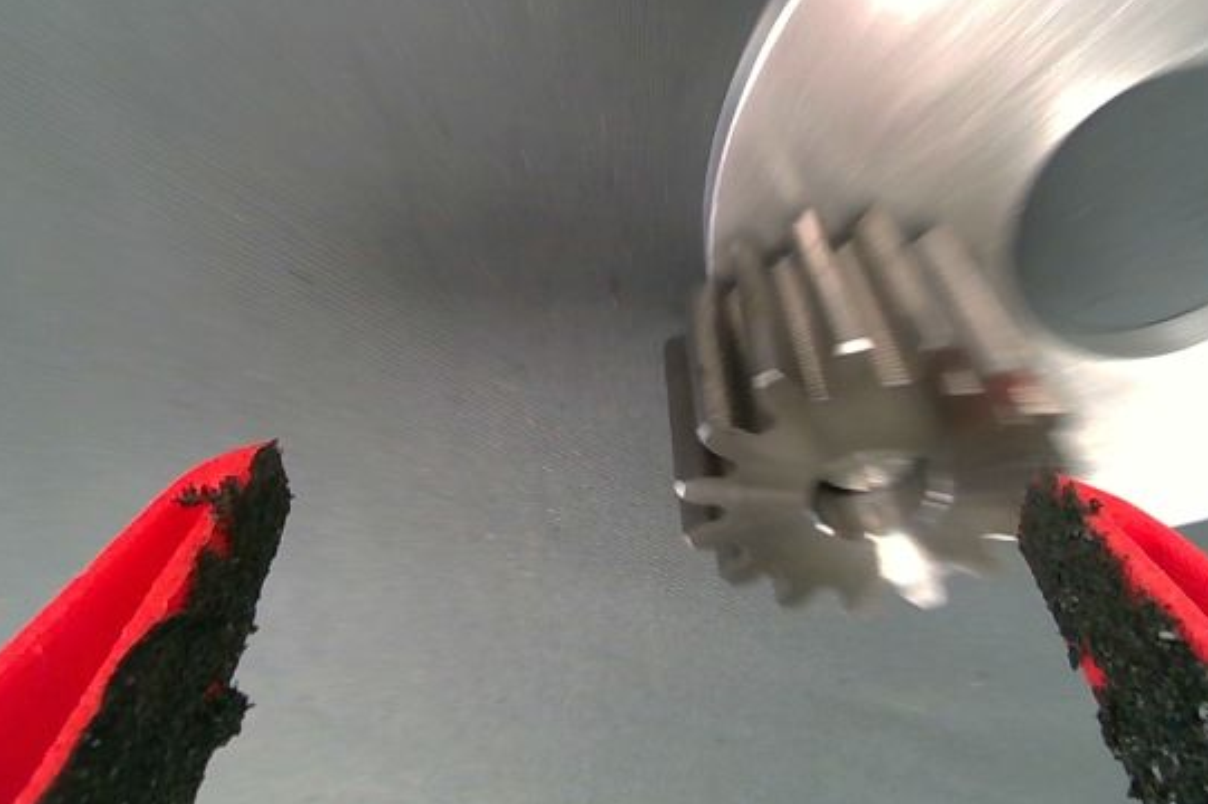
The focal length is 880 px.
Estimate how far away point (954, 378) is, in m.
0.098
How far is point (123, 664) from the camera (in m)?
0.063
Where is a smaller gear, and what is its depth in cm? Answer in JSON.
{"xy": [865, 418], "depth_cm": 10.0}
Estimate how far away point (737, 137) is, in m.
0.119
